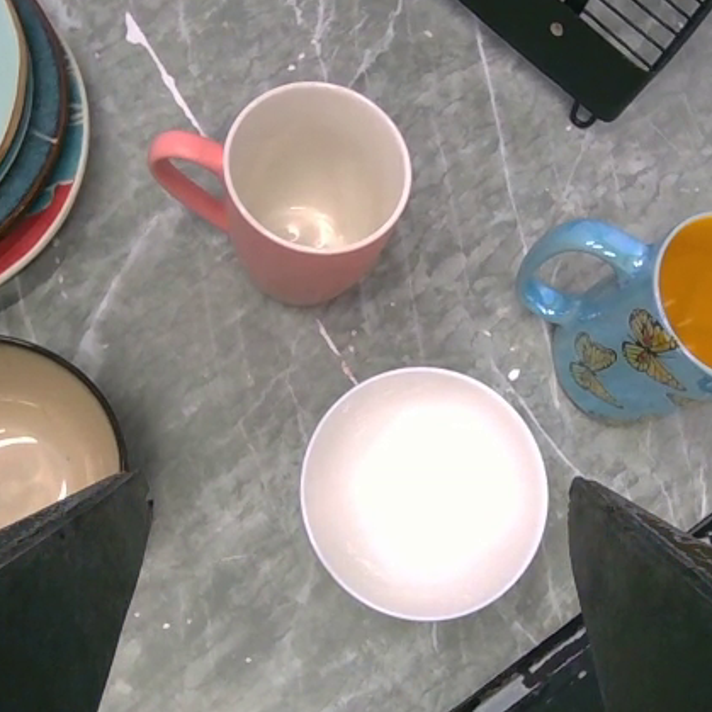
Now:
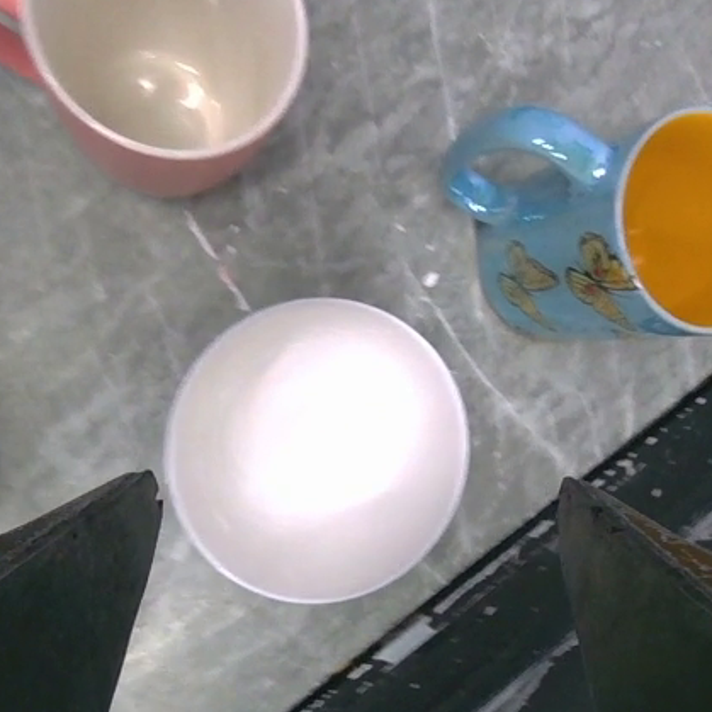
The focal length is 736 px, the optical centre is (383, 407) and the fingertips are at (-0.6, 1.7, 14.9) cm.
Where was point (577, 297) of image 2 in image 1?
[633, 367]
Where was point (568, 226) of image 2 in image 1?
[621, 313]
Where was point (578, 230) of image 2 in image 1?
[628, 311]
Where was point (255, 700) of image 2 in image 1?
out of view
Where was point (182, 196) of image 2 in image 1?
[315, 304]
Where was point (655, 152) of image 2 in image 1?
[685, 247]
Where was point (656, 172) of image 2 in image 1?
[696, 272]
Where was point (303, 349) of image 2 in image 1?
[405, 408]
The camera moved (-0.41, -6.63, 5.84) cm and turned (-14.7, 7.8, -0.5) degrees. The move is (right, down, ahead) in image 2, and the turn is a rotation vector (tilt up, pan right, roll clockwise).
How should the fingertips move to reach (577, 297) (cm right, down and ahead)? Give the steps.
In image 1: (633, 367)
Lens distortion: small
Corrected for the turn = (633, 367) rotated by (14.7, -7.8, 0.5) degrees = (535, 177)
Shift in y = 177 - 297 = -120 px
Pixels from centre = 177 - 407 = -230 px
Depth = (focal length * move down - pixels from centre * move ahead) / shift = (736 * (-6.63) - (-230) * 5.84) / (-120) = (-4879.68 - (-1343.2)) / (-120) = -3536.48 / (-120) = 29.5 cm
Right of the camera = (x - centre x) * depth / focal length = (577 - 383) * 29.5 / 736 = 7.8 cm
Down from the camera = (y - centre y) * depth / focal length = (297 - 407) * 29.5 / 736 = -4.4 cm
Offset = (right, down, depth) - fingertips = (7.8, -4.4, 29.5) - (-0.6, 1.7, 14.9) = (8.4, -6.1, 14.6) cm
Would closing now pinch that exact spot? no
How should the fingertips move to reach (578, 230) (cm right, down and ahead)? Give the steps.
In image 1: (628, 311)
Lens distortion: small
Corrected for the turn = (628, 311) rotated by (14.7, -7.8, 0.5) degrees = (535, 117)
Shift in y = 117 - 230 = -113 px
Pixels from centre = 117 - 407 = -290 px
Depth = (focal length * move down - pixels from centre * move ahead) / shift = (736 * (-6.63) - (-290) * 5.84) / (-113) = (-4879.68 - (-1693.6)) / (-113) = -3186.08 / (-113) = 28.2 cm
Right of the camera = (x - centre x) * depth / focal length = (578 - 383) * 28.2 / 736 = 7.5 cm
Down from the camera = (y - centre y) * depth / focal length = (230 - 407) * 28.2 / 736 = -6.8 cm
Offset = (right, down, depth) - fingertips = (7.5, -6.8, 28.2) - (-0.6, 1.7, 14.9) = (8.1, -8.5, 13.3) cm
Would closing now pinch that exact spot? no
